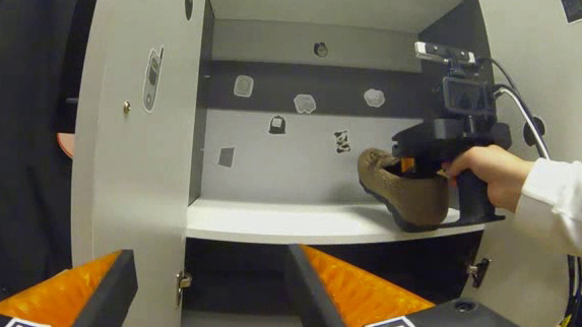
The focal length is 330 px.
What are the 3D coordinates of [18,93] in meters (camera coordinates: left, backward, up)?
(0.871, -0.757, 0.220)

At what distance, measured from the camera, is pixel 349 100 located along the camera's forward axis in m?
0.792

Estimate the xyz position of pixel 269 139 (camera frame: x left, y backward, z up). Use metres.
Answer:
(0.051, -0.776, 0.064)

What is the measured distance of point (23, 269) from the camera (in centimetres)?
83.5

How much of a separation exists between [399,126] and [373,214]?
11.81 inches

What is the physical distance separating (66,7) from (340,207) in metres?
1.125

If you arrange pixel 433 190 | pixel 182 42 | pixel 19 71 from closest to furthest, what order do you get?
1. pixel 182 42
2. pixel 433 190
3. pixel 19 71

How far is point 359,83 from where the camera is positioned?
791 millimetres

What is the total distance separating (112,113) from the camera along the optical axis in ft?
0.596

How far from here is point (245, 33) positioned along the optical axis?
2.413 ft

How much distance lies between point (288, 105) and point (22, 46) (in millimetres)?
901

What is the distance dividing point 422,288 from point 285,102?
59.7 cm

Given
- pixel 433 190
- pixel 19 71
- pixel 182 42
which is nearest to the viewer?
pixel 182 42

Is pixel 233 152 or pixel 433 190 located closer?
pixel 433 190

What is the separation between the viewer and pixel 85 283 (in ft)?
0.359

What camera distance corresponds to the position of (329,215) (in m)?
0.643

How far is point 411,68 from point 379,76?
0.345 feet

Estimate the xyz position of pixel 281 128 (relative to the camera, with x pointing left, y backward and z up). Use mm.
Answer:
(21, -777, 95)

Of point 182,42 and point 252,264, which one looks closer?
point 182,42

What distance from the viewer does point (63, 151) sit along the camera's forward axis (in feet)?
2.872

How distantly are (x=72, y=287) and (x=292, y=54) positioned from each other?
0.757 meters

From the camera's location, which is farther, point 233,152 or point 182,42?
point 233,152

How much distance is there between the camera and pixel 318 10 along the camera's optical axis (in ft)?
2.236
